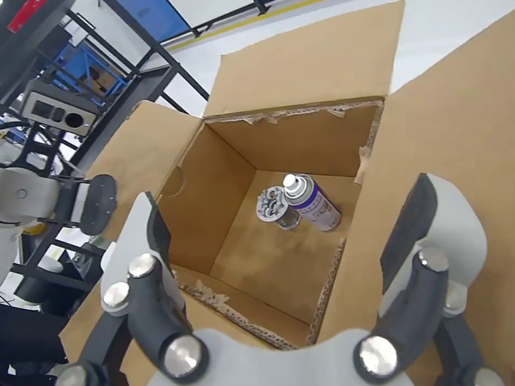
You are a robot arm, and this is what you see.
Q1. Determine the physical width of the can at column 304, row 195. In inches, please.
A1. about 1.6 in

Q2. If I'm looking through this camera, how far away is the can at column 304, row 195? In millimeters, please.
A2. about 308 mm

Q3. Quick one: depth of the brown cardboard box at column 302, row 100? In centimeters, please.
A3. about 30.4 cm

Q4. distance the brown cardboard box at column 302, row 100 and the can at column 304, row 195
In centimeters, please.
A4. about 11.1 cm

